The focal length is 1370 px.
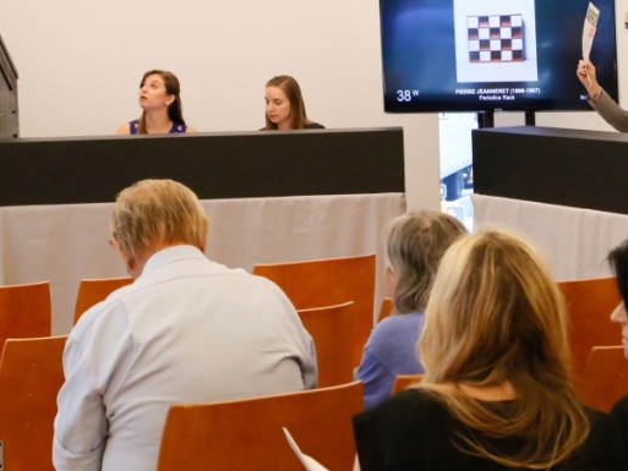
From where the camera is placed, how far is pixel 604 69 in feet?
21.7

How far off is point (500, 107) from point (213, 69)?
251cm

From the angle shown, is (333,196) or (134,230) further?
(333,196)

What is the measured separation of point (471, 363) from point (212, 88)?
6937mm

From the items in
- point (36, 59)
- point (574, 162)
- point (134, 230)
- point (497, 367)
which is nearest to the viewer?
point (497, 367)

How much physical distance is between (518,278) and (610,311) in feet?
5.91

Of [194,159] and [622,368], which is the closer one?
[622,368]

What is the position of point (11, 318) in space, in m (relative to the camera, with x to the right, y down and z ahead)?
(-0.84, 0.23, 3.92)

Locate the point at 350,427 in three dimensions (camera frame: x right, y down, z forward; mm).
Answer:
(72, 372, 2666)

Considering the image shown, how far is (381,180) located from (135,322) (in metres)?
3.75

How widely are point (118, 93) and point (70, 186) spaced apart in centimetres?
247

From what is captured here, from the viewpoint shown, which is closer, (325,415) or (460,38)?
(325,415)

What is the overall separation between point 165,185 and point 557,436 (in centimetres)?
148

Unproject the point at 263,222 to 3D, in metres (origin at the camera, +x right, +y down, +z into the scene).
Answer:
(-0.23, -0.06, 6.37)

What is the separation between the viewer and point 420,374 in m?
2.82

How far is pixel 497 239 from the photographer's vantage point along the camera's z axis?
2.06 meters

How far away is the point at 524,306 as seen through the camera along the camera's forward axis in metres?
2.01

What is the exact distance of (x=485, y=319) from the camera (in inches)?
78.3

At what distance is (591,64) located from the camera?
6617 mm

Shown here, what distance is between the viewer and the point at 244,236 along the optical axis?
6373mm

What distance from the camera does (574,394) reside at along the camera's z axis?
79.4 inches

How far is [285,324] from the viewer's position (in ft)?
9.42

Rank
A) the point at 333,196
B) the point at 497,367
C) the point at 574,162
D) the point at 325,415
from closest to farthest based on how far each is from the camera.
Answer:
1. the point at 497,367
2. the point at 325,415
3. the point at 574,162
4. the point at 333,196
